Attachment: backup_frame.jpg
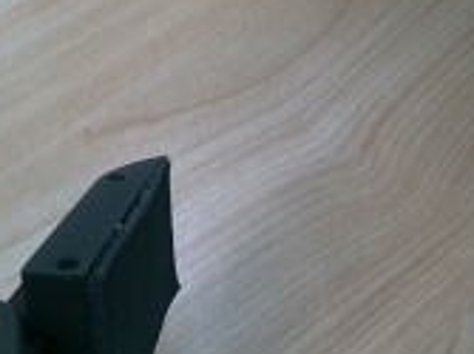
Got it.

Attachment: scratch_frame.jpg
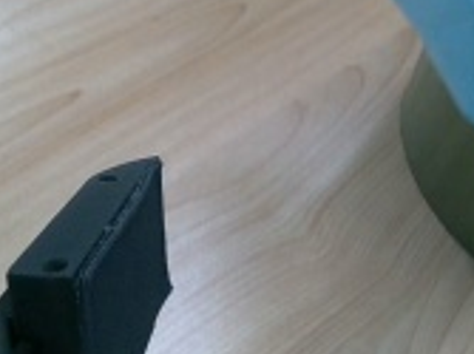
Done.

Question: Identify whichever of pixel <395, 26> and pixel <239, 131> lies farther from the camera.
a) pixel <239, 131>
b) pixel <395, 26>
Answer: b

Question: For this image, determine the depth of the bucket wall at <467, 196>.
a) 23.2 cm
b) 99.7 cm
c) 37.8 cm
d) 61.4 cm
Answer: a

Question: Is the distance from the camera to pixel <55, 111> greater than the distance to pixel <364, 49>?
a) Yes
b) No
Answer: b

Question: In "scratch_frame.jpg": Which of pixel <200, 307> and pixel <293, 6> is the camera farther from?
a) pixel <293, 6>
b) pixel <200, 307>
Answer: a

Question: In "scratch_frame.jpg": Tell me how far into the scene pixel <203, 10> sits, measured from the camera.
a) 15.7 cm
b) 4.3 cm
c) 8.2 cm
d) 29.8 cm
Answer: d

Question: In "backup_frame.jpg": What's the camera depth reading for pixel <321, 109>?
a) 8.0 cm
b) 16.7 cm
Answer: b

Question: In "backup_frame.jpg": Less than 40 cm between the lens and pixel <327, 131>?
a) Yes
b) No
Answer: a

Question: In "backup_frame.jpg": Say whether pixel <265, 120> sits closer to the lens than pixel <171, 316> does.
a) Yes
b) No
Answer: b

